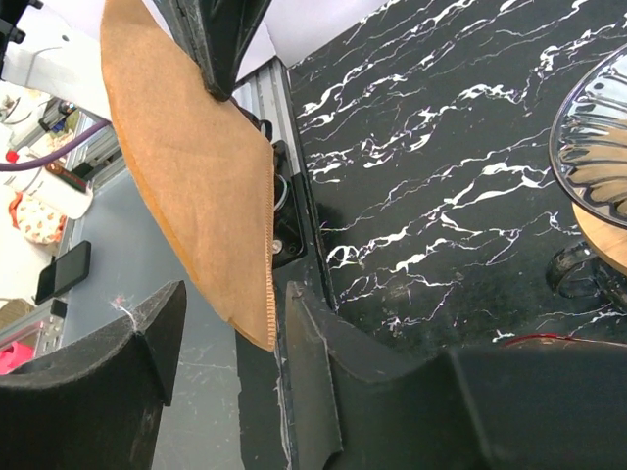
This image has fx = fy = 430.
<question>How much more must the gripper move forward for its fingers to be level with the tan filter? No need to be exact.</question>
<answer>2 in</answer>
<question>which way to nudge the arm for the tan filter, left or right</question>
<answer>left</answer>
